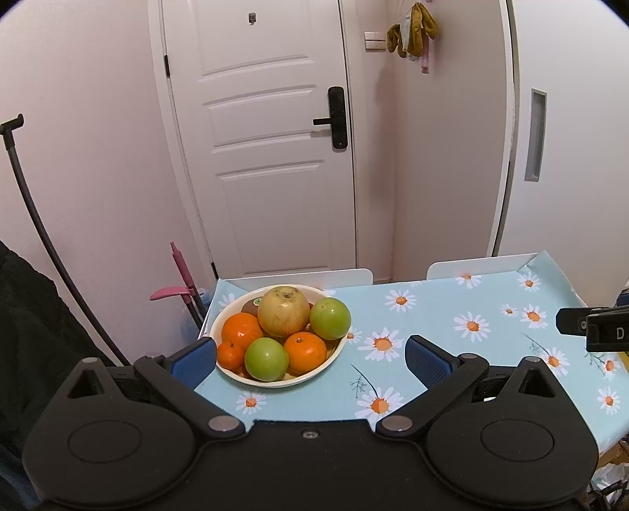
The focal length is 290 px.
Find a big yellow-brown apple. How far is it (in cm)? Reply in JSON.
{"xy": [283, 311], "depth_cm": 37.2}
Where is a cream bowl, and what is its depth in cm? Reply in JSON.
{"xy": [330, 354], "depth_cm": 37.7}
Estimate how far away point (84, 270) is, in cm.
63.3
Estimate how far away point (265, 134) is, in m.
1.15
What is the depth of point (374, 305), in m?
0.47
